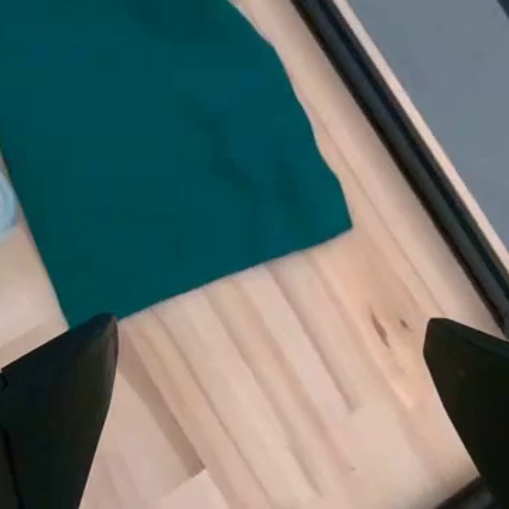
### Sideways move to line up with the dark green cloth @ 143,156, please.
The TCP must translate sideways to align with the dark green cloth @ 143,156, by 73 millimeters left.

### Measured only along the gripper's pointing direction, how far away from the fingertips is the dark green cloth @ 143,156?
Projected onto the approach axis, the distance from the fingertips to the dark green cloth @ 143,156 comes to 260 millimeters.

